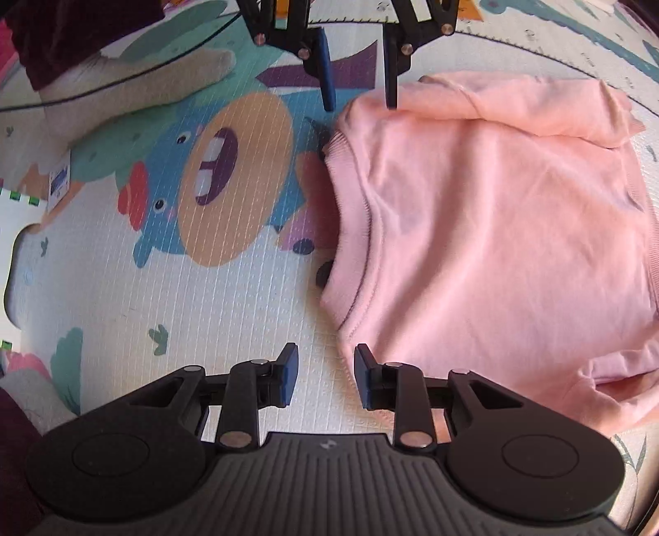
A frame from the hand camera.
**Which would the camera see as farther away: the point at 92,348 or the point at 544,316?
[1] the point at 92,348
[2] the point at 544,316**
1

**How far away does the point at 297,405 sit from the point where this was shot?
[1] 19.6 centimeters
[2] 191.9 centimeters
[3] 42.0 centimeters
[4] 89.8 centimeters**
1

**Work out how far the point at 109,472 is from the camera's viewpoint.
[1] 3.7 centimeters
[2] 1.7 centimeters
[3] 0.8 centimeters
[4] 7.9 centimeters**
1

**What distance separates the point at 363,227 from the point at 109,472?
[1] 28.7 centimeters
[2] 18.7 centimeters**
2

